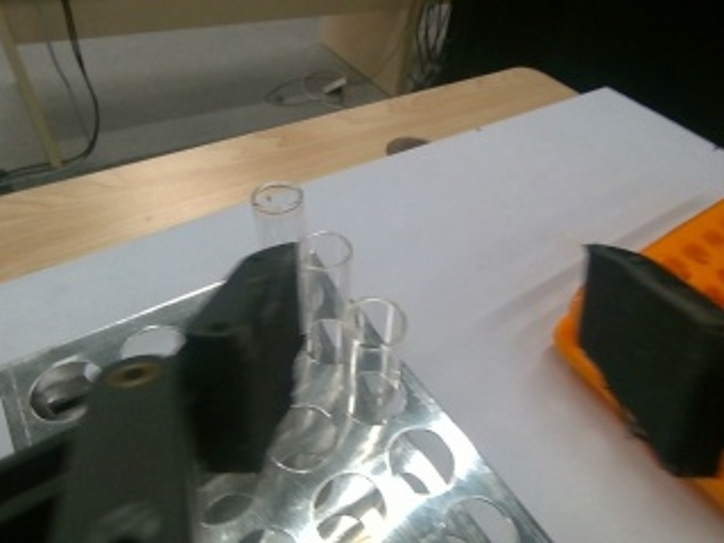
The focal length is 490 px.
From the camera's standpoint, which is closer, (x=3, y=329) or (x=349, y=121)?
(x=3, y=329)

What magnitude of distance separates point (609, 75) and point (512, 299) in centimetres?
108.1

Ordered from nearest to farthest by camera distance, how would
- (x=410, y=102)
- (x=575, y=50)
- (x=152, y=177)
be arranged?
(x=152, y=177) < (x=410, y=102) < (x=575, y=50)

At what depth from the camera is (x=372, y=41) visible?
1813mm

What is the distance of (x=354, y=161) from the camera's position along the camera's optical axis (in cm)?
39.4

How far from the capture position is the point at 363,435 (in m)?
0.14

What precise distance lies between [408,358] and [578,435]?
0.285ft

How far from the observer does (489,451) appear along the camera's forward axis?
21.4cm

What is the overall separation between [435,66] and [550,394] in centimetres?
139.1

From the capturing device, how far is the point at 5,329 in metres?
0.24

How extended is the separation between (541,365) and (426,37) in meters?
1.58

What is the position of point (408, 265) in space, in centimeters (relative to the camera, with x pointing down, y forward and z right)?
(-0.3, 28.9, 2.8)

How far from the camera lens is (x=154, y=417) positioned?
6.1 centimetres

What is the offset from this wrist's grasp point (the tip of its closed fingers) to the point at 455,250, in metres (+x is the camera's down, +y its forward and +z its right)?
(-0.015, 0.192, 0.042)

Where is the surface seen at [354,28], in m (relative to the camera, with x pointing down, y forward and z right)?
(-0.933, 1.882, -0.028)

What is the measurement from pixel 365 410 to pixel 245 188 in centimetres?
25.0

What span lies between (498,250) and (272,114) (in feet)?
5.08

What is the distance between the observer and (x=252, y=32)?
2187mm

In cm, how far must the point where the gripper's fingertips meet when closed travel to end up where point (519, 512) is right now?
6.8

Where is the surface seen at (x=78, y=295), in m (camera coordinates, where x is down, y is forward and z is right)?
(0.012, 0.254, -0.142)

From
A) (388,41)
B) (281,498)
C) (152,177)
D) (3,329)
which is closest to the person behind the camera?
(281,498)

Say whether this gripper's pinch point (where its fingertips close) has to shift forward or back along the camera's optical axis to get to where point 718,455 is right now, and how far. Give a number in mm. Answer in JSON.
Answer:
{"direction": "back", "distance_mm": 41}

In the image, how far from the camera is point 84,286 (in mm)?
258

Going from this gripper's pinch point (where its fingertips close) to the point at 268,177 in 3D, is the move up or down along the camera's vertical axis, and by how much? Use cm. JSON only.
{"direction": "up", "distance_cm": 7.1}

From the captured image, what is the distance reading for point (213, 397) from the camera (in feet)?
0.24

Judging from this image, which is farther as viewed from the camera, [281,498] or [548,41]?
[548,41]

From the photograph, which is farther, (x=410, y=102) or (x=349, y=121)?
(x=410, y=102)
